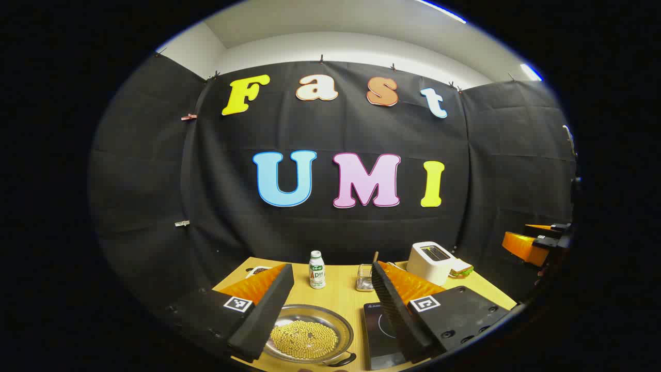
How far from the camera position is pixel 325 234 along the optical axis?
2.753 feet

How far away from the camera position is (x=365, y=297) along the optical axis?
1.601 ft

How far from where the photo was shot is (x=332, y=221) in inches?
32.85

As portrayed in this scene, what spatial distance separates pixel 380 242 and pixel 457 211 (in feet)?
1.895

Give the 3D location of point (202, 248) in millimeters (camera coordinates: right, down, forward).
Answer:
(-765, 404, 718)

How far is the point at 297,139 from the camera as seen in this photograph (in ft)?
2.558

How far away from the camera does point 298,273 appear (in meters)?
0.681

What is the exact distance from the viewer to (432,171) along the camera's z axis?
0.813 m

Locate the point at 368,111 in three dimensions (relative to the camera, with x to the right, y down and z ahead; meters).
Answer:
(0.212, -0.480, 0.788)

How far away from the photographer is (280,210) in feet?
2.668

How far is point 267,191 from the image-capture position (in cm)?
79.3

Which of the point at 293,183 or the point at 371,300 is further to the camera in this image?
the point at 293,183

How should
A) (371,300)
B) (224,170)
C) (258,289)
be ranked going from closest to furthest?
(258,289) < (371,300) < (224,170)

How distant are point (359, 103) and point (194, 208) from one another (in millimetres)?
1147

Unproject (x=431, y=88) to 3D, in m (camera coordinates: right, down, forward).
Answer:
(0.710, -0.794, 0.774)

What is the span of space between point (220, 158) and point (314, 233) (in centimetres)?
69.2

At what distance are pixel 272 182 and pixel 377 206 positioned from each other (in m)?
0.551

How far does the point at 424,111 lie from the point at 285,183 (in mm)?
948

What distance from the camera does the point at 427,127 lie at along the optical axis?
2.609 ft

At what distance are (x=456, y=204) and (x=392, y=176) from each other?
0.520 m

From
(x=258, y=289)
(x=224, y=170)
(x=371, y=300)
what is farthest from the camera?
(x=224, y=170)

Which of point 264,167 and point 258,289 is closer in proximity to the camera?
point 258,289
